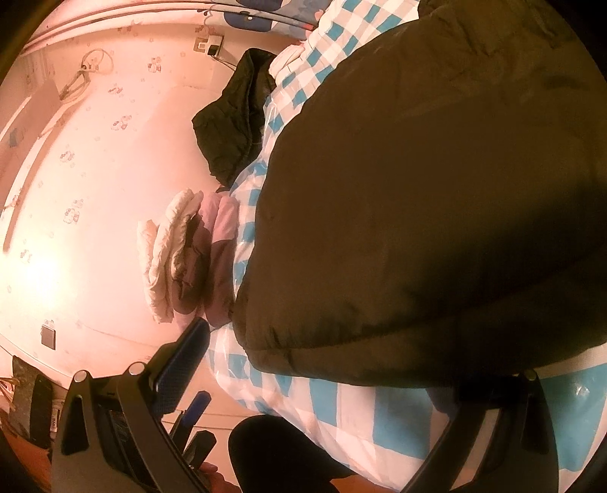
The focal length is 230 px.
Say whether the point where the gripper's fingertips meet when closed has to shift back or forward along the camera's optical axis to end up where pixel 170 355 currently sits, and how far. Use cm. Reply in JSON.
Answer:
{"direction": "back", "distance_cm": 4.7}

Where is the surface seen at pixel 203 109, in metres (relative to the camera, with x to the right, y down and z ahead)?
(-0.433, -0.619, 0.807)

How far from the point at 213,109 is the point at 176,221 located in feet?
1.873

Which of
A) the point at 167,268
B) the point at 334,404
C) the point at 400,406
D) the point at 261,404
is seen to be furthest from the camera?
the point at 167,268

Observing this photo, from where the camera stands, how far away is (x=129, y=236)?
0.725 metres

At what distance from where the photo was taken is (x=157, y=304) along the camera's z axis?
20.61 inches

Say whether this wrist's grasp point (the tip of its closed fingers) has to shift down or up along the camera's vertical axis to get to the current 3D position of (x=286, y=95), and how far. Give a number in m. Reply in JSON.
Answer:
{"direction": "up", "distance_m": 0.504}

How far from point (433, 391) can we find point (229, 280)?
1.661 ft

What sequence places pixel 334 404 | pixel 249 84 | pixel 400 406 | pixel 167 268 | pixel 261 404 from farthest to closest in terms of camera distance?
pixel 249 84 > pixel 167 268 > pixel 261 404 > pixel 334 404 > pixel 400 406

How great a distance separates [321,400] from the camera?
8.42 inches

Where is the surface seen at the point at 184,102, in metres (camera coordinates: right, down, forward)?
(-0.635, -0.801, 0.938)

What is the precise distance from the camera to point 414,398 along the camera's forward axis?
0.117 meters

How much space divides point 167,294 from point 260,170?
0.439 m

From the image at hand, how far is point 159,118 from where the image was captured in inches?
34.20

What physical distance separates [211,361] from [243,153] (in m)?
0.693

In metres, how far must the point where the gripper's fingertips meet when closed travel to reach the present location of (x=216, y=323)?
0.465

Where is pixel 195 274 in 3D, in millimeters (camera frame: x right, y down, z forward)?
(-250, 52, 501)

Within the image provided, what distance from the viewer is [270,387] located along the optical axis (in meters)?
0.325

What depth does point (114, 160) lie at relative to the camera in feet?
2.428

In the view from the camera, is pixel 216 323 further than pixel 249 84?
No

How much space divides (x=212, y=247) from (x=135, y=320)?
0.489 meters

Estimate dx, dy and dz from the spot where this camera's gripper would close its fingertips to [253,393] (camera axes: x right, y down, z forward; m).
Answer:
(-0.095, 0.224, 0.241)

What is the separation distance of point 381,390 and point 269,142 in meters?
0.694

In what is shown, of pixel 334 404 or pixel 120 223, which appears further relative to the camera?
pixel 120 223

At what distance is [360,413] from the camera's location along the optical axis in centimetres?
15.6

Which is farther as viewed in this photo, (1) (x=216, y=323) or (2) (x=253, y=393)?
(1) (x=216, y=323)

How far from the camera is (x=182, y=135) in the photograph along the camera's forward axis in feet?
2.965
